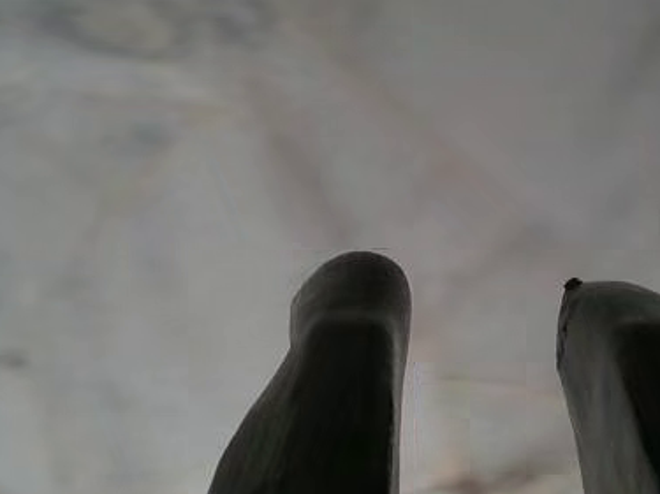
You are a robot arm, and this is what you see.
The camera sees the surface at (71, 426) at a depth of 71.1 cm.
Between the surface at (256, 14) and the surface at (530, 480), the one that comes first in depth is the surface at (530, 480).
From the viewpoint of this photo, the surface at (331, 218) is 65.8 cm away.
The camera is separated from the surface at (0, 218) by 79.1 cm.
